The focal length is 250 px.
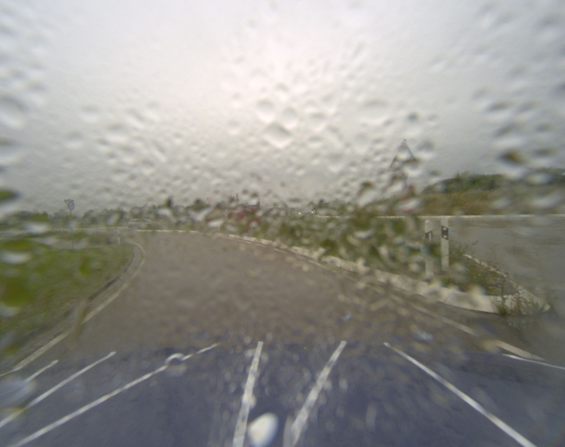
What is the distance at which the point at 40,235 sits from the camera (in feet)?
86.7

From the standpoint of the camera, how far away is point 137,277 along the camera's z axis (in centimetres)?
738

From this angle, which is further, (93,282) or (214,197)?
(214,197)

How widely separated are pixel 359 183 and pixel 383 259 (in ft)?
6.40

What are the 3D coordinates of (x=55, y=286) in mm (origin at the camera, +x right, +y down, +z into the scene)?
(-6514, 1805, 6523)

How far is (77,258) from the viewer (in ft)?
39.2

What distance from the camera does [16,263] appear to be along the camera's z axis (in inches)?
386

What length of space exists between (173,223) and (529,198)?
35065 millimetres

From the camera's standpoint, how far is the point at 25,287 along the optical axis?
638cm

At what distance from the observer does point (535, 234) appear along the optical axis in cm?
1105

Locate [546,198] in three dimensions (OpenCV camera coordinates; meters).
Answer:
(19.79, -1.88, 20.42)

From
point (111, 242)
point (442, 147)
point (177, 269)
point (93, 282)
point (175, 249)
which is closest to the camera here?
point (442, 147)

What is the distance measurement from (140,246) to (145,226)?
17.5 metres

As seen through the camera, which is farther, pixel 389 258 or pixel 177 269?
pixel 177 269

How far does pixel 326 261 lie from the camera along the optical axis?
750 cm

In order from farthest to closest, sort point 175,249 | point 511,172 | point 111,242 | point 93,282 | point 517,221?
point 511,172 → point 517,221 → point 111,242 → point 175,249 → point 93,282

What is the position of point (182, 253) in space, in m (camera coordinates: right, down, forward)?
(-4.89, 1.46, 11.59)

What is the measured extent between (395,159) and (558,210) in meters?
19.7

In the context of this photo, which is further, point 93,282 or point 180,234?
point 180,234

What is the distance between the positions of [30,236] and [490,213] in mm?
46113

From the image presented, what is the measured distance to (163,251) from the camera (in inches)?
501

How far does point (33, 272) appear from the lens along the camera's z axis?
810 centimetres

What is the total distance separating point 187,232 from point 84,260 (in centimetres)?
1281
